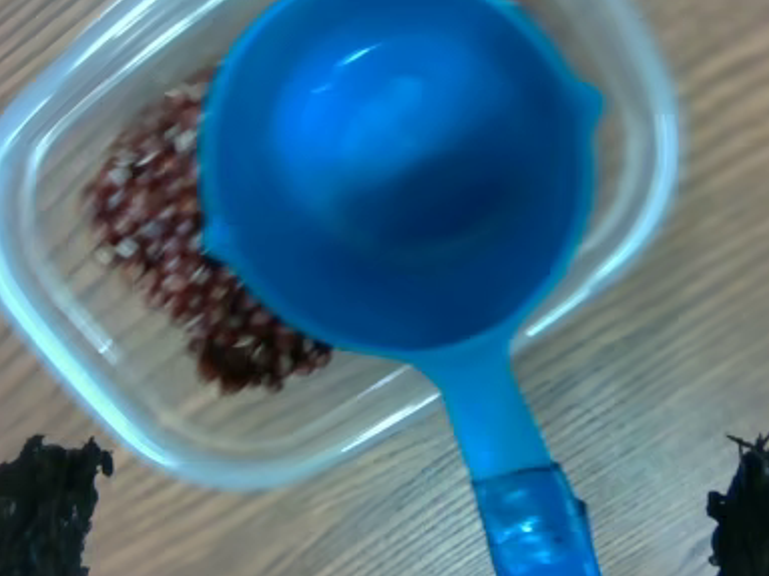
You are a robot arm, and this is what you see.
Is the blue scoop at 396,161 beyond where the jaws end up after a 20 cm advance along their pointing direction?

no

